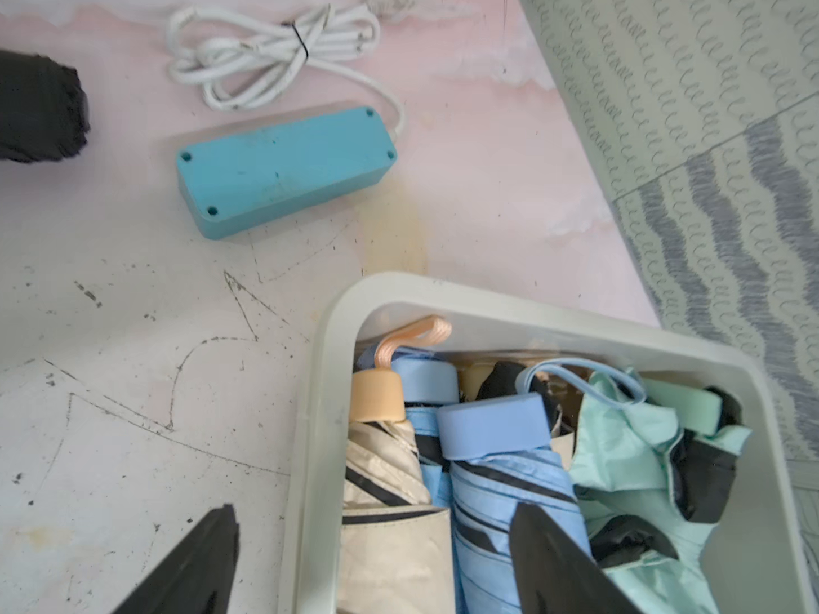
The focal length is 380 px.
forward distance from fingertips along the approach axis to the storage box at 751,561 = 0.076 metres.
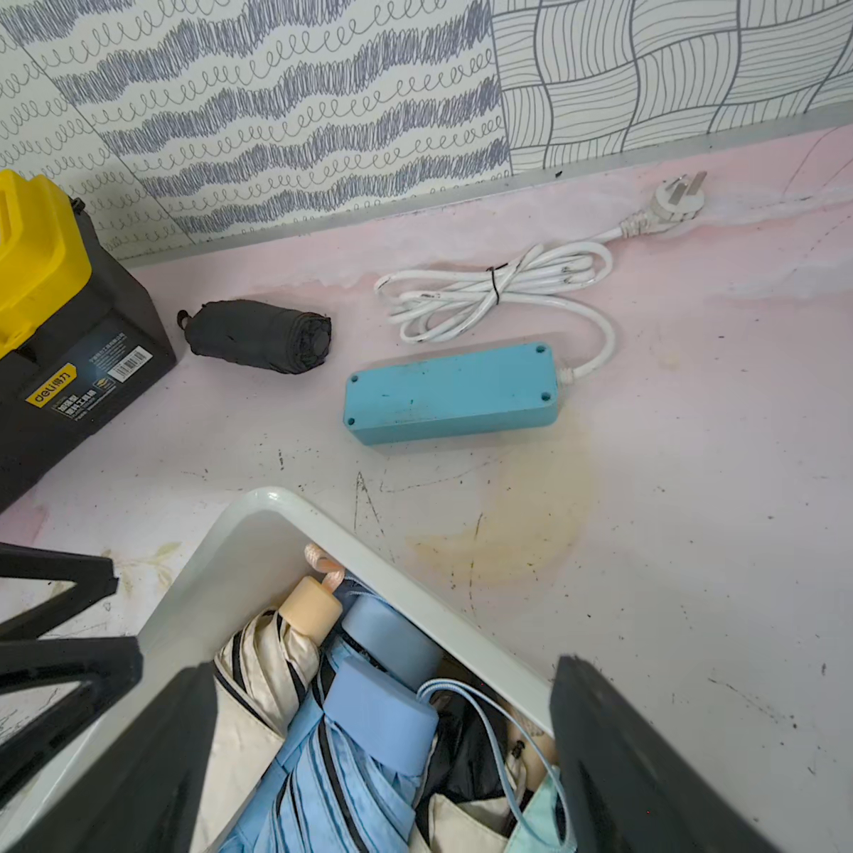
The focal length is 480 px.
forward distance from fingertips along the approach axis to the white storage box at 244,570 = 0.128 metres.
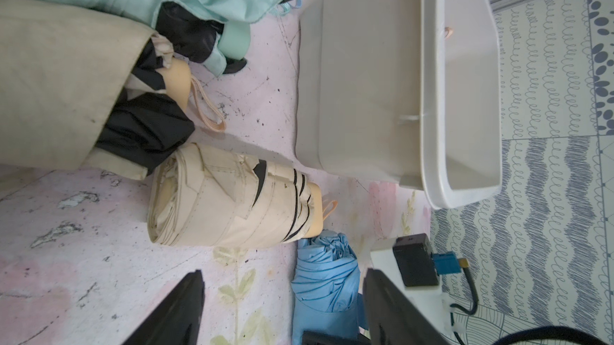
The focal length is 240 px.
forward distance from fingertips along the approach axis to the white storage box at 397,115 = 0.087 metres.
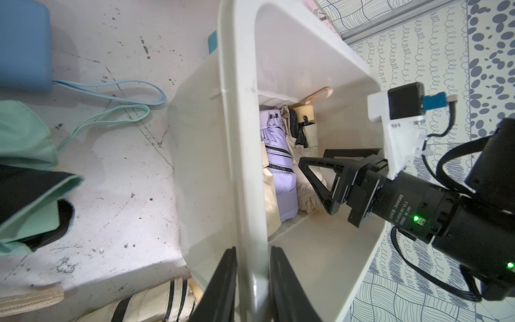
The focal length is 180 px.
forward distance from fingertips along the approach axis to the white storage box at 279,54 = 0.093 metres.
